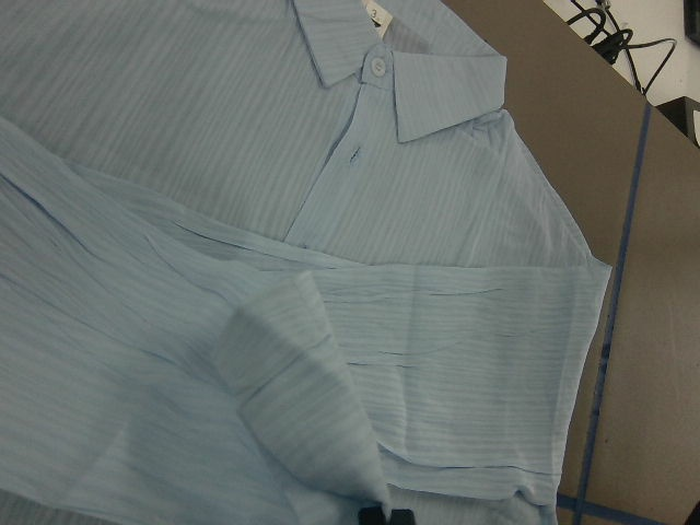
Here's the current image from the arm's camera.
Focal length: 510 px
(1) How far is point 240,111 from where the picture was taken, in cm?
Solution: 29.6
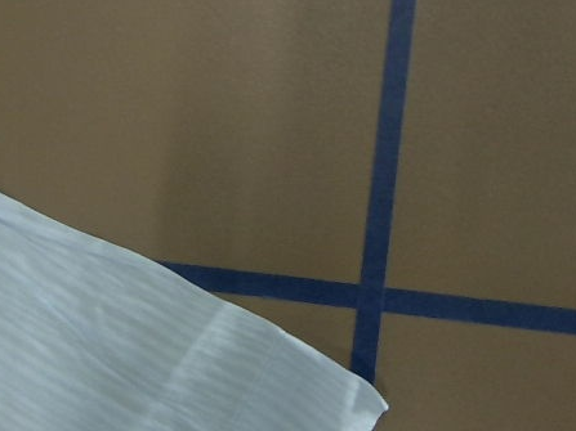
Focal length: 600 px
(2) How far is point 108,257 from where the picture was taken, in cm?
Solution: 24.9
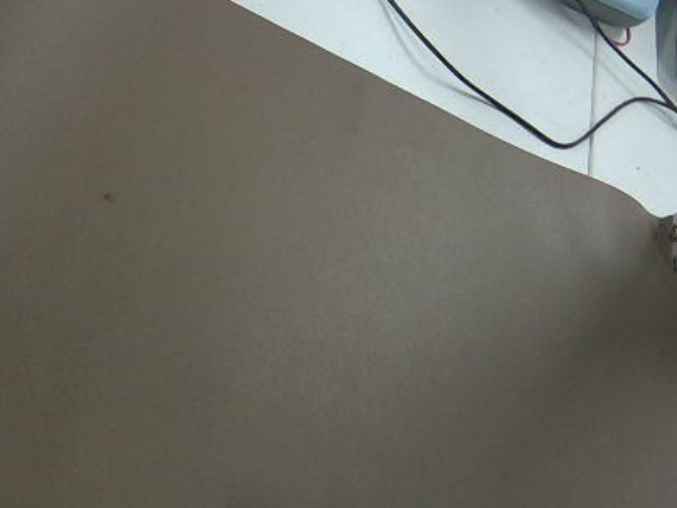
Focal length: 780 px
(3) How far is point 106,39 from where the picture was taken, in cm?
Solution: 29.9
